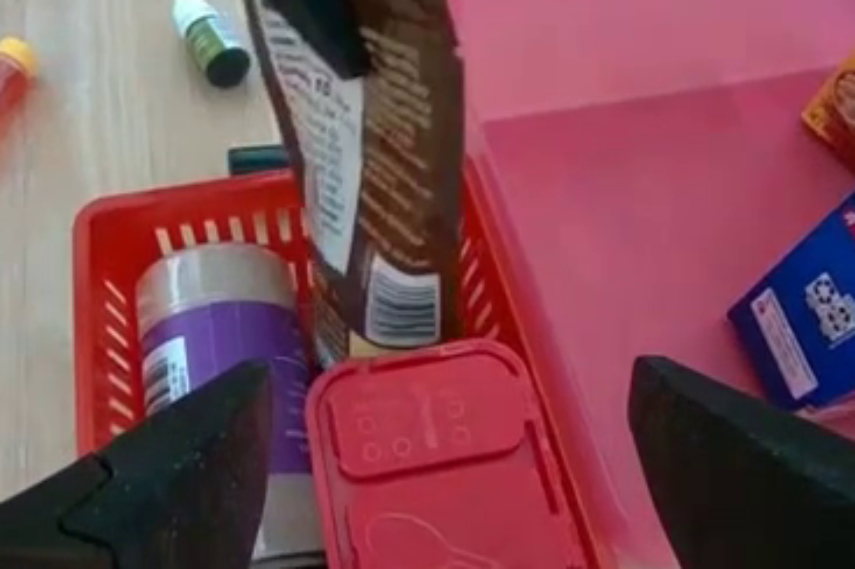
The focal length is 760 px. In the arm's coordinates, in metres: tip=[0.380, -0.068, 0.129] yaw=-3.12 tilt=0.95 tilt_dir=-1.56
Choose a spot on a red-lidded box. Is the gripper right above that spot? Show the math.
Red-lidded box: pixel (427, 500)
Going straight down, the gripper lands at: (425, 481)
Error right in the image ≈ 0.000 m
Error up in the image ≈ -0.004 m
Image right, in the arm's axes = (cos(yaw), sin(yaw)) = (cos(-3.12), sin(-3.12)) = (-1.000, -0.022)
Image up, in the arm's axes = (-sin(yaw), cos(yaw)) = (0.022, -1.000)
Move = error right × image right + error up × image up = 0.000 × (-1.000, -0.022) + (-0.004) × (0.022, -1.000) = (0.000, 0.004) m
Target = tip + move = (0.380, -0.068) + (0.000, 0.004) = (0.380, -0.064) m
Length of the move = √(0.000² + 0.004²) = 0.004 m
Lined up (within 0.02 m)? 0.004 < 0.02, so yes
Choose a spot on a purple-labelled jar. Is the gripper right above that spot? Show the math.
Purple-labelled jar: pixel (203, 336)
Going straight down, the gripper lands at: (425, 481)
Error right in the image ≈ -0.055 m
Error up in the image ≈ 0.048 m
Image right, in the arm's axes = (cos(yaw), sin(yaw)) = (cos(-3.12), sin(-3.12)) = (-1.000, -0.022)
Image up, in the arm's axes = (-sin(yaw), cos(yaw)) = (0.022, -1.000)
Move = error right × image right + error up × image up = -0.055 × (-1.000, -0.022) + 0.048 × (0.022, -1.000) = (0.056, -0.047) m
Target = tip + move = (0.380, -0.068) + (0.056, -0.047) = (0.436, -0.115) m
Length of the move = √(0.056² + (-0.047)²) = 0.073 m
Lined up (within 0.02 m)? 0.073 ≥ 0.02, so no
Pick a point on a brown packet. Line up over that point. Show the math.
Brown packet: pixel (369, 162)
Going straight down, the gripper lands at: (425, 481)
Error right in the image ≈ -0.012 m
Error up in the image ≈ 0.059 m
Image right, in the arm's axes = (cos(yaw), sin(yaw)) = (cos(-3.12), sin(-3.12)) = (-1.000, -0.022)
Image up, in the arm's axes = (-sin(yaw), cos(yaw)) = (0.022, -1.000)
Move = error right × image right + error up × image up = -0.012 × (-1.000, -0.022) + 0.059 × (0.022, -1.000) = (0.013, -0.059) m
Target = tip + move = (0.380, -0.068) + (0.013, -0.059) = (0.393, -0.127) m
Length of the move = √(0.013² + (-0.059)²) = 0.060 m
Lined up before moving (within 0.02 m)? 0.060 ≥ 0.02, so no
